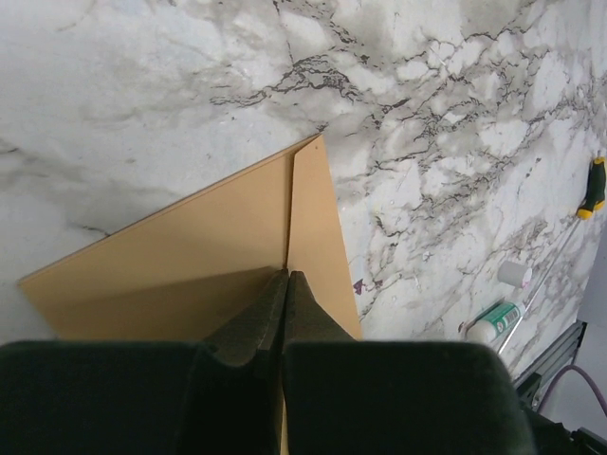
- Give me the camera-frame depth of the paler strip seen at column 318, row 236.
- 6.4 inches
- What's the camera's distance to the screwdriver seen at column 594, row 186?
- 17.3 inches
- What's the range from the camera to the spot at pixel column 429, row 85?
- 7.4 inches
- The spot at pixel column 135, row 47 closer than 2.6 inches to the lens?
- No
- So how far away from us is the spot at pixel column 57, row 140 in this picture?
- 3.7 inches
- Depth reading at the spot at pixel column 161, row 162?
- 4.4 inches
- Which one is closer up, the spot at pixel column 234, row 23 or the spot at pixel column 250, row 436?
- The spot at pixel column 250, row 436
